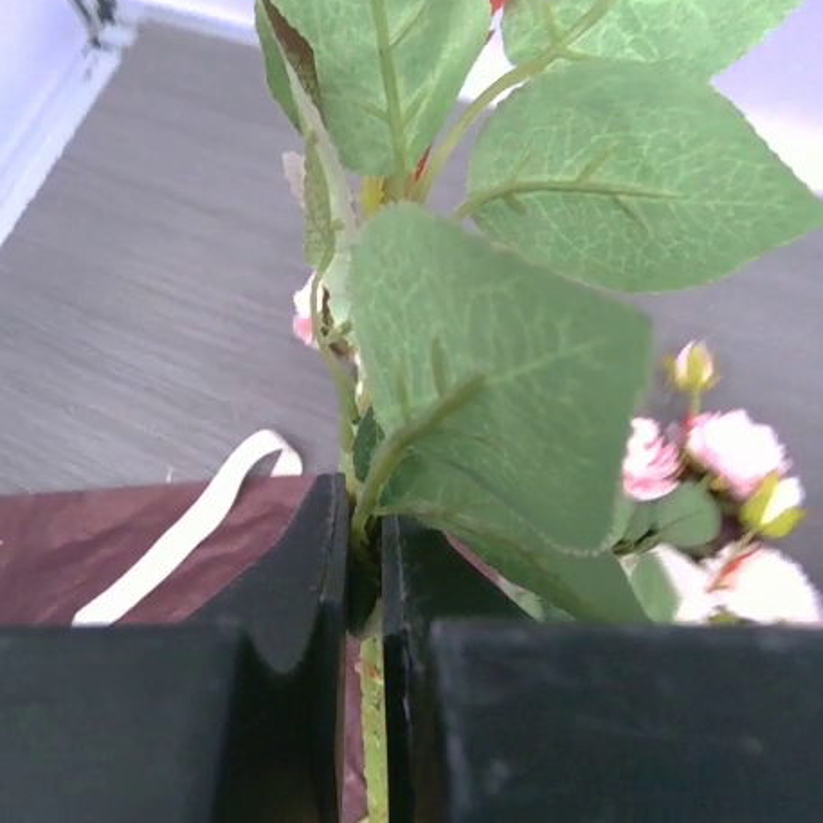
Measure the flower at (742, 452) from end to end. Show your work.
Physical span ≈ 4.8 cm
Edges: (701, 415), (767, 474)
Span in the image = sqrt((767 - 701)^2 + (474 - 415)^2) = 89 px
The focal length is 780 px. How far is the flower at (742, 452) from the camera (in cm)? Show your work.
Depth = focal length * physical span / span in the image = 780 * 4.8 / 89 = 42.1 cm
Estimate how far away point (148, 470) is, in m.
0.564
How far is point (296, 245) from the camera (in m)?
0.603
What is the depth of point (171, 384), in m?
0.583
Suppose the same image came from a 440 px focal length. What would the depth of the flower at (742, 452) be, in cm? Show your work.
Depth = focal length * physical span / span in the image = 440 * 4.8 / 89 = 23.7 cm
